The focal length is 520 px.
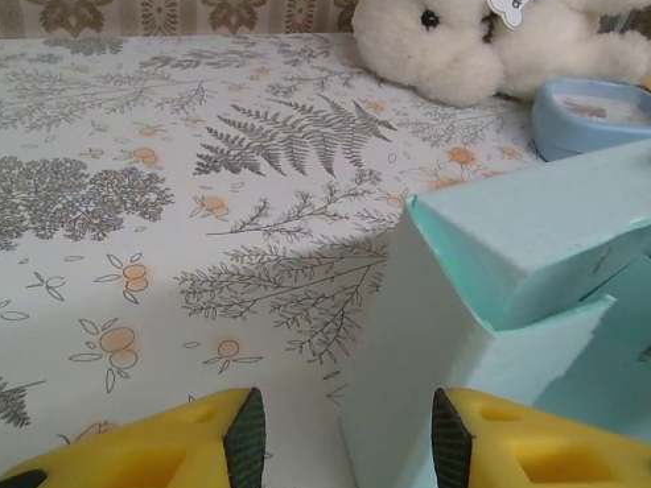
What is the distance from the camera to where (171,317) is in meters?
0.22

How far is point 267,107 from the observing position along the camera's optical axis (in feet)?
1.20

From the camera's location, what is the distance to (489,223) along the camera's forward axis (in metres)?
0.12

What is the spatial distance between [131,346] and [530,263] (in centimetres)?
15.7

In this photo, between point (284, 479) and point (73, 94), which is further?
point (73, 94)

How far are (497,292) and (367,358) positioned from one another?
0.192 ft

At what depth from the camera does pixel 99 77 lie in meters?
0.36

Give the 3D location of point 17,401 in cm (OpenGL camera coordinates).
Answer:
(-10.6, -5.4, -18.0)

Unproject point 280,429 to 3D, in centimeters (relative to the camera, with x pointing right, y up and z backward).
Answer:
(-1.6, -6.7, -18.8)

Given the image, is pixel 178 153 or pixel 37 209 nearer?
pixel 37 209

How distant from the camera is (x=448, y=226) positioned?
120 millimetres

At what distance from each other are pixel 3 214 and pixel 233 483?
0.741 feet

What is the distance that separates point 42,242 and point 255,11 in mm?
348

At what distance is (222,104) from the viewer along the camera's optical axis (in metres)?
0.36

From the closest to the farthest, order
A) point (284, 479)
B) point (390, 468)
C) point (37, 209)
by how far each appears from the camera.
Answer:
1. point (390, 468)
2. point (284, 479)
3. point (37, 209)

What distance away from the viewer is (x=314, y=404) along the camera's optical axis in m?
0.20

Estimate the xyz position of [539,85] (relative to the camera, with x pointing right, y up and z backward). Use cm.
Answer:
(17.9, 13.3, -41.9)

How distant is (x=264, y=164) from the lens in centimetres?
31.3

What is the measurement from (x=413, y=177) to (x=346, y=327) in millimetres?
139

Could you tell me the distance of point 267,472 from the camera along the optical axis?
17.6cm

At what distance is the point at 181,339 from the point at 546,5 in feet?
1.21

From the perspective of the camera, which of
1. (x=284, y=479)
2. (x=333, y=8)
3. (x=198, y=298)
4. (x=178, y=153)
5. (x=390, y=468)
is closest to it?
(x=390, y=468)
